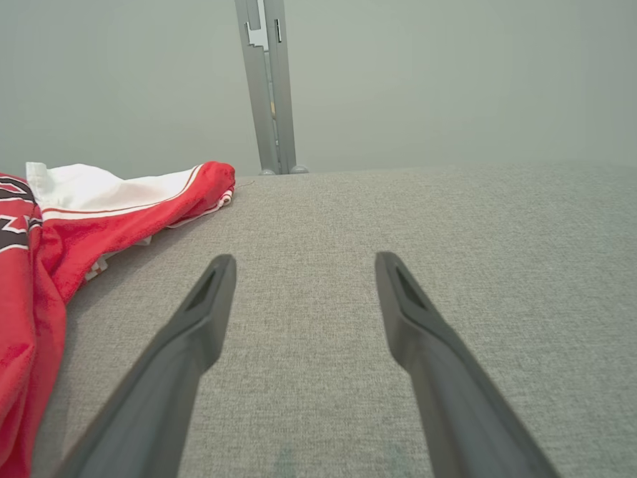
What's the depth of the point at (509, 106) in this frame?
26.7 in

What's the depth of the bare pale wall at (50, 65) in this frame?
23.0 in

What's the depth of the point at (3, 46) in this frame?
22.0 in

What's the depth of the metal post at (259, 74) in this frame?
24.5 in

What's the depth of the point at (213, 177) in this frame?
12.9 in

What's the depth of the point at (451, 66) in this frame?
24.8 in

